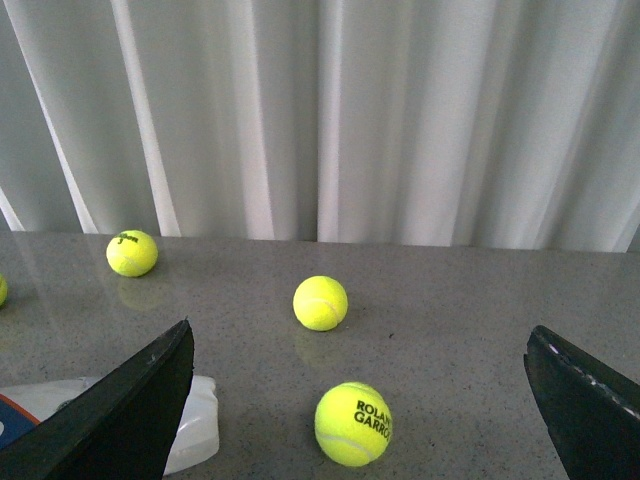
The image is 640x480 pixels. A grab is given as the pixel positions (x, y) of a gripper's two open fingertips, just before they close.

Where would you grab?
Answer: [[290, 298], [353, 309]]

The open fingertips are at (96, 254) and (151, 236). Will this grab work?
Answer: No

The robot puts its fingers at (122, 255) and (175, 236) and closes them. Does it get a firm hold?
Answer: No

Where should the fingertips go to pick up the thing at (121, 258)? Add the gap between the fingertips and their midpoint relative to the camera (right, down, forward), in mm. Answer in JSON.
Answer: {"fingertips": [[104, 264], [161, 244]], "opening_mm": 86, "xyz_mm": [-283, 14, 600]}

